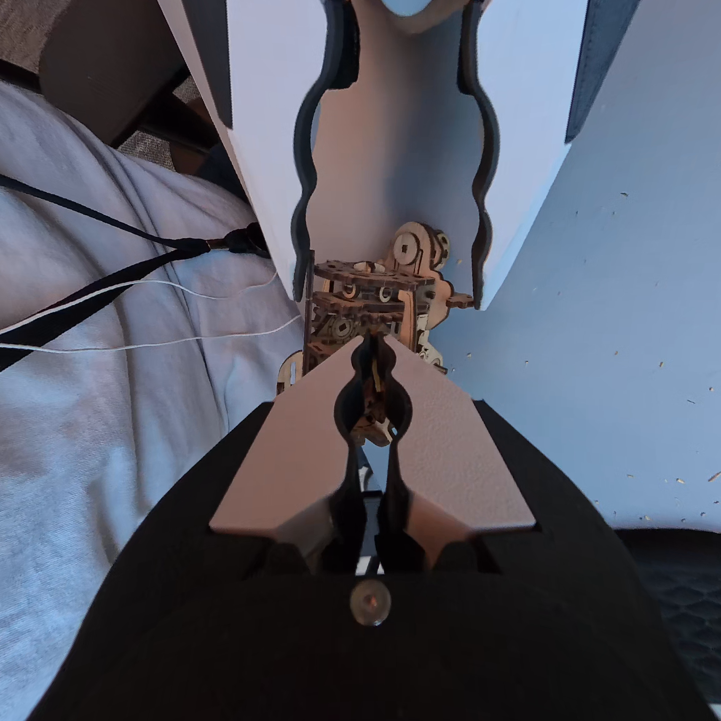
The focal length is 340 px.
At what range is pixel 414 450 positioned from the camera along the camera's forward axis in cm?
7.9

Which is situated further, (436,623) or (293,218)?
(293,218)

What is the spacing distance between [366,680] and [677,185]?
21.0 centimetres

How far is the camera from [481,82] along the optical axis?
0.287 feet

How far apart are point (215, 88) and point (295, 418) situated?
0.093 m

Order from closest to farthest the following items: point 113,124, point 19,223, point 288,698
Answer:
1. point 288,698
2. point 19,223
3. point 113,124

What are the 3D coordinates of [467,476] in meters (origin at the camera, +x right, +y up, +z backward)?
(0.023, -0.025, -0.072)

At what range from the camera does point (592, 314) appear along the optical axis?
0.562 ft

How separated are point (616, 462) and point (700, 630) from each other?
0.110 metres

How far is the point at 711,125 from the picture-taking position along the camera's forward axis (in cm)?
13.6

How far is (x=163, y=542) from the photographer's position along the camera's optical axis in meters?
0.063

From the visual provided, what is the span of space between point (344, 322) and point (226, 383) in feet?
0.510

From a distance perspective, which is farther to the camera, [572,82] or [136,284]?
[136,284]

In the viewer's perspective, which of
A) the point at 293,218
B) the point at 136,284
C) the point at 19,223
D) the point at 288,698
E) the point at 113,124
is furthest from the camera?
the point at 113,124

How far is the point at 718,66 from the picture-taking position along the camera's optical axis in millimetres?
130

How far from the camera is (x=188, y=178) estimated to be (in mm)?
311

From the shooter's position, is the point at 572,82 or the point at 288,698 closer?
the point at 288,698

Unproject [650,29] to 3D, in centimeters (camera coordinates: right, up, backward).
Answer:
(11.7, 13.3, -13.4)

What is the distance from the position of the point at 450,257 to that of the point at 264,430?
0.144 meters

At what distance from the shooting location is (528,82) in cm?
8.6

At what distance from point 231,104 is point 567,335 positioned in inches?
7.00

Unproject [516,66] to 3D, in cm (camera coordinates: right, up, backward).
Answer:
(3.9, 7.3, -8.4)

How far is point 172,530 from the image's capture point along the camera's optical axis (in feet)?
0.213
